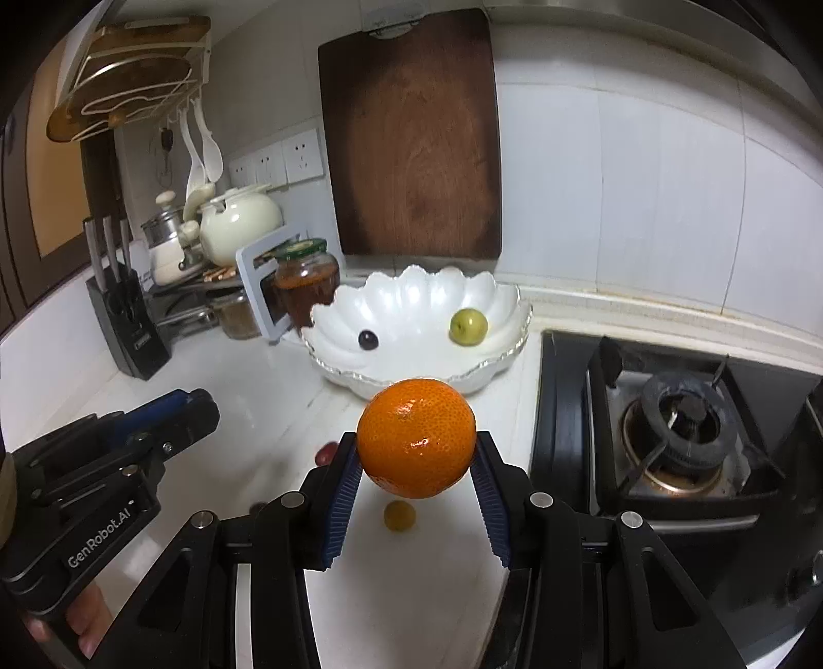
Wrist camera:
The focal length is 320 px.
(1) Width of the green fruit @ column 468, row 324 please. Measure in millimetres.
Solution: About 49 millimetres across.
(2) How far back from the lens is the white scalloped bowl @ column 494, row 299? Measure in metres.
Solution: The white scalloped bowl @ column 494, row 299 sits about 0.44 metres away.
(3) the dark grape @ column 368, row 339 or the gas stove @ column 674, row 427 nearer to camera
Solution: The gas stove is in front.
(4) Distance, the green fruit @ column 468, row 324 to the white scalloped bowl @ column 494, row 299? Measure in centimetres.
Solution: Around 8 centimetres.
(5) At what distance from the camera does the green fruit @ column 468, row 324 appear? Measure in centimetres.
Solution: Roughly 39 centimetres from the viewpoint.
